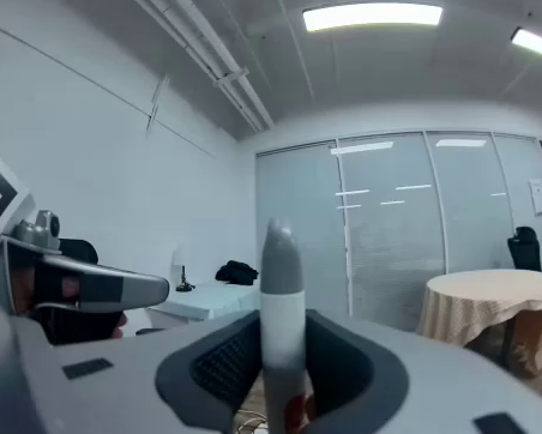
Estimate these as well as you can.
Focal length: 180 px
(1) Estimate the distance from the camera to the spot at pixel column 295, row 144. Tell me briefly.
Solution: That's 2.19 meters.
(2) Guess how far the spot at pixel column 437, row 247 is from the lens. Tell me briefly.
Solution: 1.45 meters from the camera.
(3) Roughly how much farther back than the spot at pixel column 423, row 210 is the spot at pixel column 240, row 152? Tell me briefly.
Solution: 0.94 meters more distance.
